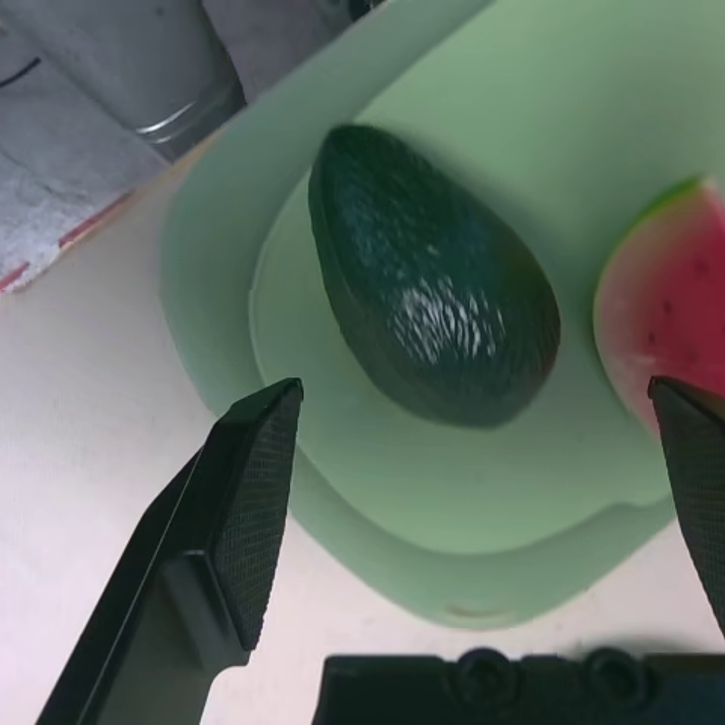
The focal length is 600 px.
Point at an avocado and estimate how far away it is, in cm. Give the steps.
Pixel: (428, 272)
Endpoints: (309, 182), (535, 394)
Size in pixels = √((535 - 309)² + (394 - 182)²) = 310 px
True size ≈ 8.7 cm
Distance from the camera = focal length · true size / size in pixels = 600 · 8.7 / 310 = 16.8 cm
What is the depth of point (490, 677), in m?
0.06
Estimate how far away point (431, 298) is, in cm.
15.3
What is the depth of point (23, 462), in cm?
18.1
